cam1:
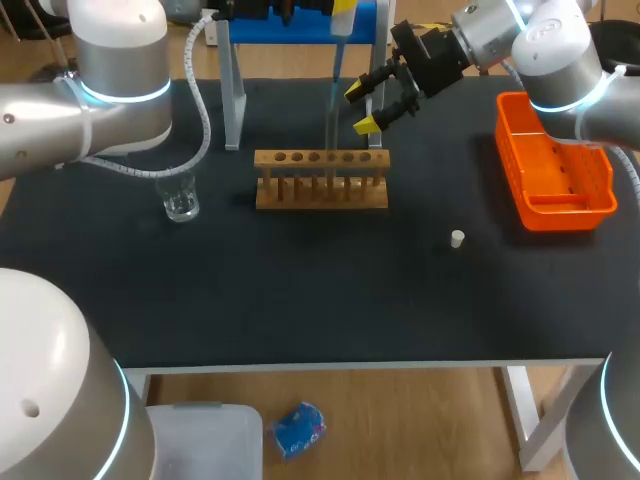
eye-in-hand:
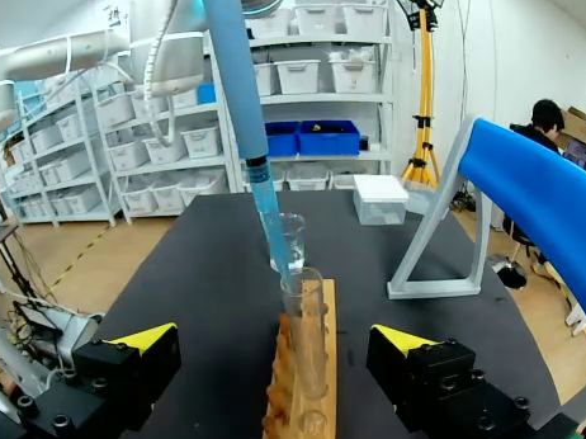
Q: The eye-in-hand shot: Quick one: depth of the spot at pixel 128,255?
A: 5.9 ft
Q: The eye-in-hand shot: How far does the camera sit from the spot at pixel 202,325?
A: 1.1 ft
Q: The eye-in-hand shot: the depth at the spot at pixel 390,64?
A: 5.6 ft
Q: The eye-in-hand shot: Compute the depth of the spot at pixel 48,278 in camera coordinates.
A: 5.0 ft
